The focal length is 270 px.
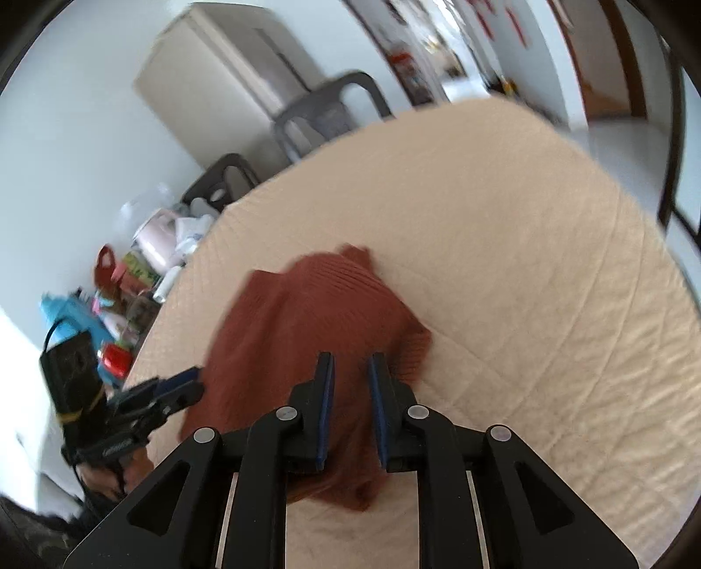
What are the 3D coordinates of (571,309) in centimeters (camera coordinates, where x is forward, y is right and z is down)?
(11.5, 12.8, 0.8)

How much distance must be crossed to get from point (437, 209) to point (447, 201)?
1.3 cm

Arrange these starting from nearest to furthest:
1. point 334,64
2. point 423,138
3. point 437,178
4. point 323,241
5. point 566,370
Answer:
point 566,370
point 437,178
point 323,241
point 423,138
point 334,64

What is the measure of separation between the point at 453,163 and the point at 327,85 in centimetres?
66.9

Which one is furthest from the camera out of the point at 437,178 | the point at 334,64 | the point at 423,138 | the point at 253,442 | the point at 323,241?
the point at 334,64

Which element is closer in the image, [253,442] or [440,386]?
[253,442]

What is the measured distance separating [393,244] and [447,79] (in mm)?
4940

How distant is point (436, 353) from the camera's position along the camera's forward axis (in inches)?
5.90

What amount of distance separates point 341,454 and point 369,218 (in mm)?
244

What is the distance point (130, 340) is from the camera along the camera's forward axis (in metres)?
0.577

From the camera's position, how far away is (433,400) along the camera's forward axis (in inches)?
5.24

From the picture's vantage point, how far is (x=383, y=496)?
11.1 cm

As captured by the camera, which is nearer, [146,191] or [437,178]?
[437,178]

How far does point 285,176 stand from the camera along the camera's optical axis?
2.137ft

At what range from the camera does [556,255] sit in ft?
0.453

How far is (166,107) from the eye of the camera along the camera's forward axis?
36.21 inches

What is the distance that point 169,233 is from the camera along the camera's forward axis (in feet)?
2.422

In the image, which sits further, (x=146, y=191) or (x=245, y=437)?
(x=146, y=191)

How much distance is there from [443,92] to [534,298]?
327.3cm

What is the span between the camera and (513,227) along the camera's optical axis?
172 mm

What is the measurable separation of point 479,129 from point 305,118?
67.4 cm

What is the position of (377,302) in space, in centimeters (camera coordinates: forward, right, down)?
(14.4, 1.6, 0.3)

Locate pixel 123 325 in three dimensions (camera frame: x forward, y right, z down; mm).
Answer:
(578, -646, 86)
